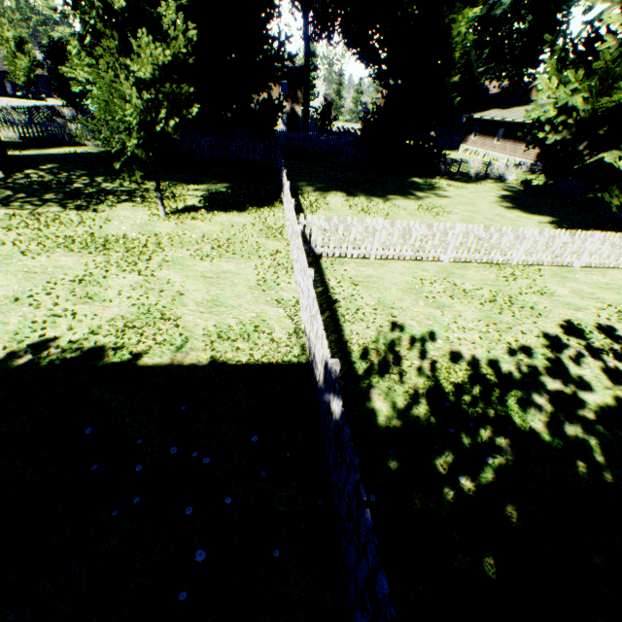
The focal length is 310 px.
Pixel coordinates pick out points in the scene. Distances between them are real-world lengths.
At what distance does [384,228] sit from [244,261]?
4239 mm

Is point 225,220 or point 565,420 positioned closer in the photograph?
point 565,420

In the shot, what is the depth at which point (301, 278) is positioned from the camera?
6.80 meters

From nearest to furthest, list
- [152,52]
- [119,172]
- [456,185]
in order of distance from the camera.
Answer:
1. [152,52]
2. [119,172]
3. [456,185]

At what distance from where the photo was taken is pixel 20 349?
5297mm

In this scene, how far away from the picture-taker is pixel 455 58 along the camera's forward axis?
2023 centimetres

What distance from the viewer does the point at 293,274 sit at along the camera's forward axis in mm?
8523

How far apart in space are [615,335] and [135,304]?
36.5 feet

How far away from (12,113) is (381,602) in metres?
39.8

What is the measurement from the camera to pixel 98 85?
9250mm

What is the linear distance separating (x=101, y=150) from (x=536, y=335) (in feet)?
85.8

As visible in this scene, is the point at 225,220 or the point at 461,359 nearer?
the point at 461,359

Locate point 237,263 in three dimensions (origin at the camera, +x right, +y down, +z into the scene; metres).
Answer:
(-2.06, -1.32, 8.74)

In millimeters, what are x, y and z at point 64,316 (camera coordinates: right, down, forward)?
(-4855, 105, 6129)

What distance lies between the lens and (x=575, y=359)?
6555 millimetres

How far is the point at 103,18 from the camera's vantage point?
773cm

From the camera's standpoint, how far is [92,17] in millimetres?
8016

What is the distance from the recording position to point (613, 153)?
11.4m

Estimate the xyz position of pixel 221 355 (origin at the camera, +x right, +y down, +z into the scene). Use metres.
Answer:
(-1.60, 0.79, 5.53)

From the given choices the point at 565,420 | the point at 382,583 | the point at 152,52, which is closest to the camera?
the point at 382,583

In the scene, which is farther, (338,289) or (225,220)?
(225,220)

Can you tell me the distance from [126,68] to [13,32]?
4776 cm

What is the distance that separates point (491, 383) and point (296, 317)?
157 inches
